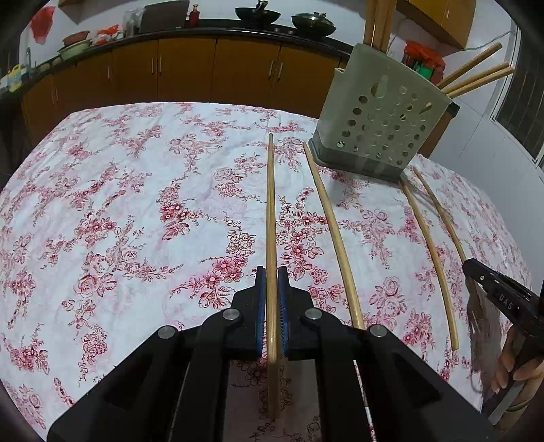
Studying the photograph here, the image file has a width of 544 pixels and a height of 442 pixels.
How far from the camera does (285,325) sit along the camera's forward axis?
0.241 feet

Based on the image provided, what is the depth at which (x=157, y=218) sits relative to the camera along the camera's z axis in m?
0.141

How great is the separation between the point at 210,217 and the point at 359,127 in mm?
171

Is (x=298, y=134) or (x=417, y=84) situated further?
(x=298, y=134)

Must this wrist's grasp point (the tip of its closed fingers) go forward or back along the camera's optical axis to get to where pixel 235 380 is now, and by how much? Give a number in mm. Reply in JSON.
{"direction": "back", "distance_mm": 43}

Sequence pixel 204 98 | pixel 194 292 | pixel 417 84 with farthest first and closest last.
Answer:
pixel 204 98
pixel 417 84
pixel 194 292

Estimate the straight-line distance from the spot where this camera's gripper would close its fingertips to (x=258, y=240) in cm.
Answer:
2.8

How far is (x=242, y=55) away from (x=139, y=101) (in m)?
0.770

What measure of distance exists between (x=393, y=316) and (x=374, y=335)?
9.0 centimetres

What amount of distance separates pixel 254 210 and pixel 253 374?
4.61 inches

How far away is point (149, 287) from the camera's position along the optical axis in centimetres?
10.9

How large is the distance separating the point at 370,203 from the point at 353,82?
0.124 metres

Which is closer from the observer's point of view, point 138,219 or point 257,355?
point 257,355

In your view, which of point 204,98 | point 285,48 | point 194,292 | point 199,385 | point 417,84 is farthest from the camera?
point 204,98

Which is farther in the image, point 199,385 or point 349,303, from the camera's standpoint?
point 349,303

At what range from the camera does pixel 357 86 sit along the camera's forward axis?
0.152m

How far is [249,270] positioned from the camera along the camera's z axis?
5.22 inches

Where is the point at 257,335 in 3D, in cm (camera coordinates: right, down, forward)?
(-0.5, 4.2, 6.8)

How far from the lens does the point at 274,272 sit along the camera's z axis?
133mm

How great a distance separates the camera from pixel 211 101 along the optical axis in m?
1.175

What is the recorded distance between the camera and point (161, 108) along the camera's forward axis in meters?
0.257

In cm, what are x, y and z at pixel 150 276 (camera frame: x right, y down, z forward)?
(-7.6, 3.5, 11.3)

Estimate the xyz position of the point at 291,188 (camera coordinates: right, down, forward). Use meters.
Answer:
(0.019, -0.029, 0.191)

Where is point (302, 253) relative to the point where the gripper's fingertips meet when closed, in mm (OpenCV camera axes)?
(23, -11, 18)

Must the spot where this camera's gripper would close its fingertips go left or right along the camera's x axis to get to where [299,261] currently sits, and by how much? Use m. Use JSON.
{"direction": "right", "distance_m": 0.020}

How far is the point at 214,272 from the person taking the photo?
126mm

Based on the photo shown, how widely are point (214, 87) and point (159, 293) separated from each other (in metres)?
1.357
